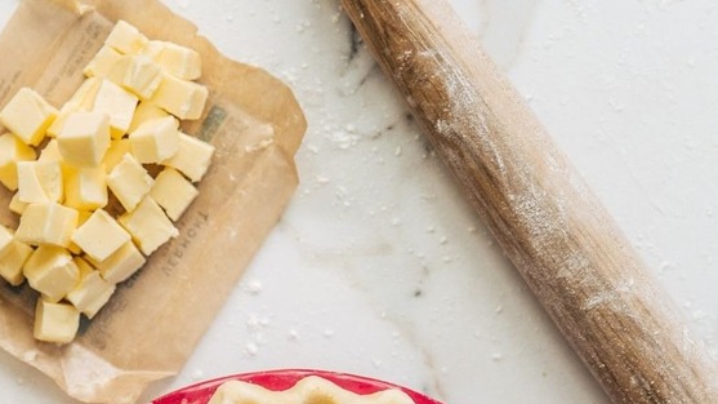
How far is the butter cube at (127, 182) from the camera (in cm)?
78.3
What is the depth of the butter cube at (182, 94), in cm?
79.1
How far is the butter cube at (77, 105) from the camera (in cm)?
79.4
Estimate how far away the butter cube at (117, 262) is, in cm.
79.0
